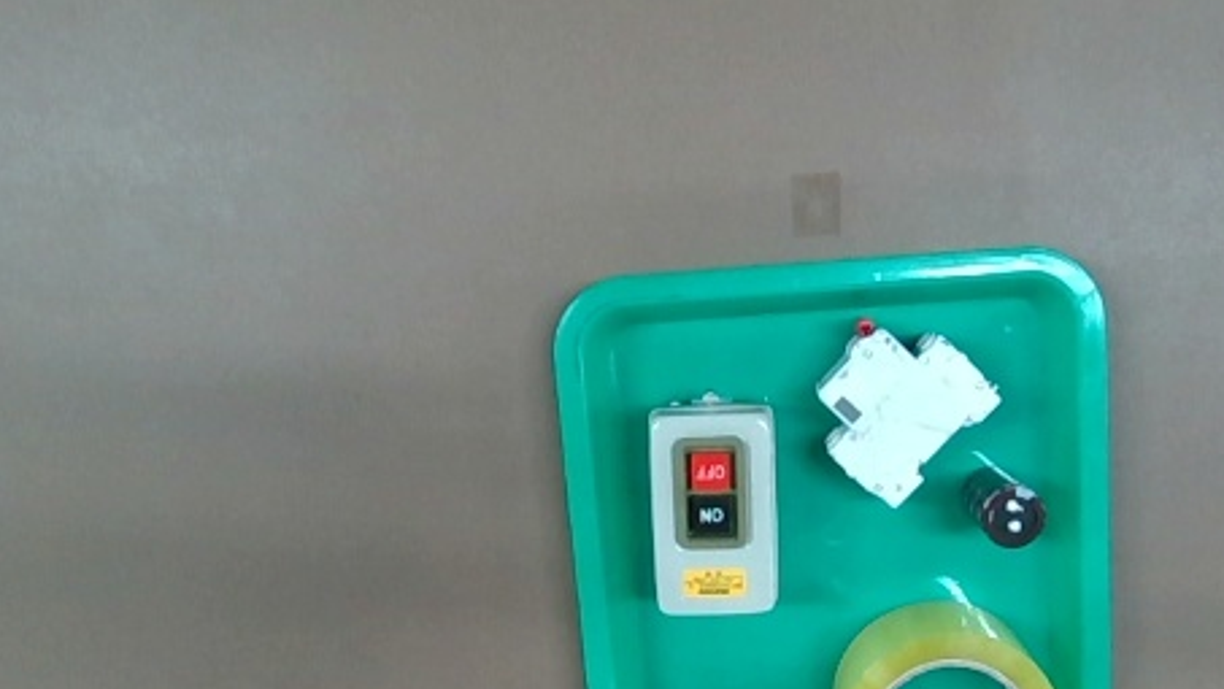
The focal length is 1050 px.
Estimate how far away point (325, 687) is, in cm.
56.2
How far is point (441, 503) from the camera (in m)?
0.543
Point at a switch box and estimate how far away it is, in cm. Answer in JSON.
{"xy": [709, 452], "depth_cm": 48.4}
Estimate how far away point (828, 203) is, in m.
0.511
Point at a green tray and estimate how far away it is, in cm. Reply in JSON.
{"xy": [741, 333], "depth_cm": 52.2}
